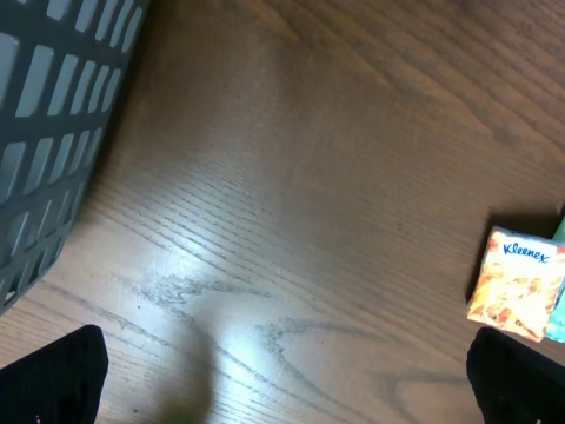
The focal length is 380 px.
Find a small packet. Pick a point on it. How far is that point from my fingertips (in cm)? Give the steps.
Where the fingertips would meet: at (281, 348), depth ≈ 9.5 cm
Small packet: at (526, 260), depth ≈ 28.1 cm
Ahead = object depth - fingertip depth = 28.1 - 9.5 = 18.6 cm
Right of the fingertips ≈ 18.0 cm
Down from the fingertips ≈ 0.2 cm
Straight-line distance = sqrt(ahead^2 + right^2 + down^2) = sqrt(18.6^2 + 18.0^2 + 0.2^2) = 25.9 cm
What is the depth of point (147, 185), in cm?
28.8
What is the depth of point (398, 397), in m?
0.339
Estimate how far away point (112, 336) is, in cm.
31.5
